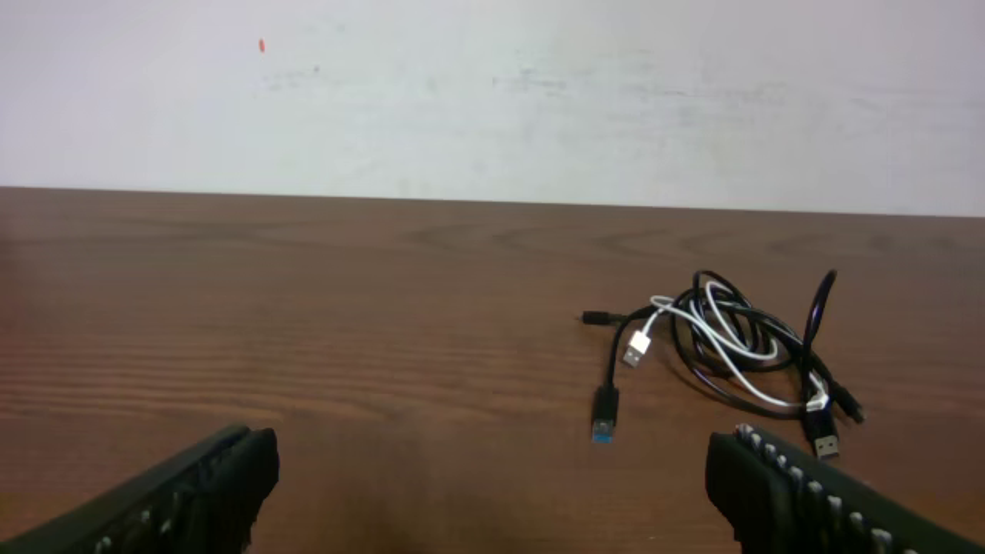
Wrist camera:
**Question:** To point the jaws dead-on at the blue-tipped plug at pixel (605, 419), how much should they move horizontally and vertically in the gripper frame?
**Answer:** Go 7.0 centimetres to the right and 15.0 centimetres down.

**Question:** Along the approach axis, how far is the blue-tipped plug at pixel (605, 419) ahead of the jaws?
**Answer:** Looks like 17.7 centimetres.

